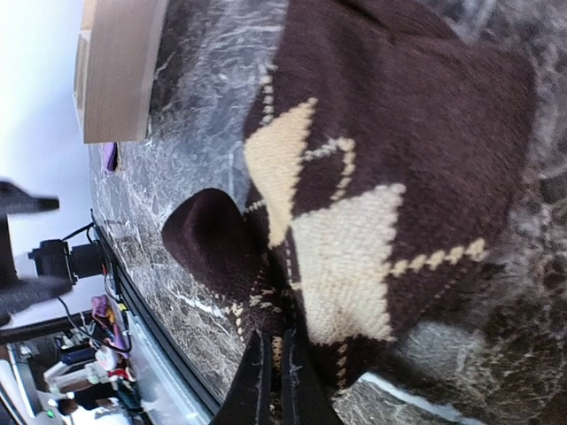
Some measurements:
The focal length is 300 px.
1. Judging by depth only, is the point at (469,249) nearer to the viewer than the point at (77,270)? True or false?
True.
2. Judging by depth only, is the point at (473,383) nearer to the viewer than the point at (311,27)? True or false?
True.
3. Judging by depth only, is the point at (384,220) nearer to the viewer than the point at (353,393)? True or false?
True.
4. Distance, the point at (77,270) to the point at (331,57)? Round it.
0.55 m.
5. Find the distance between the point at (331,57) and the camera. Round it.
0.08 m.
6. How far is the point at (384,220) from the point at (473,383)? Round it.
0.05 m.
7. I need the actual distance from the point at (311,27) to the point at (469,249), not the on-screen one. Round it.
0.08 m.
